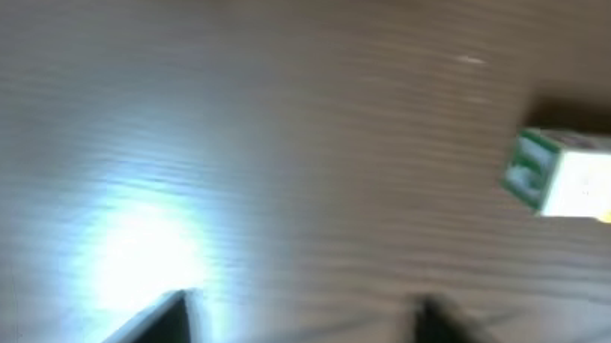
closer to viewer point (50, 239) vs point (349, 309) ... point (50, 239)
point (158, 106) camera depth ... 6.9 inches
point (131, 137) distance from viewpoint ... 7.0 inches
point (393, 209) camera depth ... 8.7 inches
distance from point (310, 146) to point (393, 209) ... 2.0 inches
distance from point (131, 137) to point (221, 294) ... 3.1 inches
point-to-point distance point (50, 239)–point (349, 309) ... 5.3 inches
point (310, 146) depth value ... 7.8 inches
